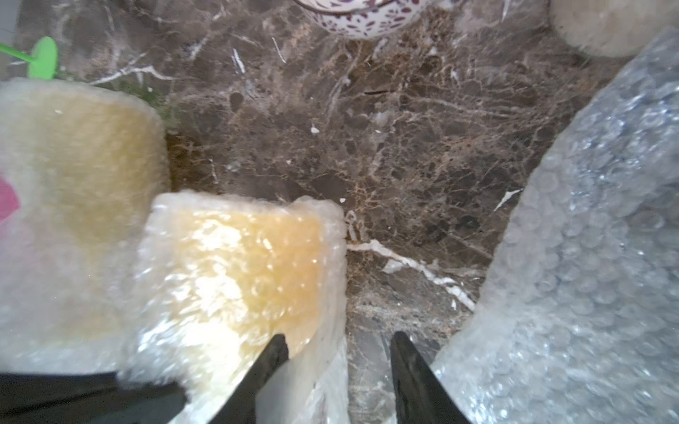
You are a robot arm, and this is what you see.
Is the bubble wrap tube located at <83, 151> still farther away than 0.27m along the line the tool tip is pointing?
(A) Yes (B) No
=> B
Move the end effector until it points at the bubble wrap tube located at <83, 151> — how far in each direction, sideways and vertical?
(A) left by 0.186m / up by 0.047m (B) right by 0.186m / down by 0.047m (C) left by 0.186m / down by 0.047m (D) right by 0.186m / up by 0.047m
=> A
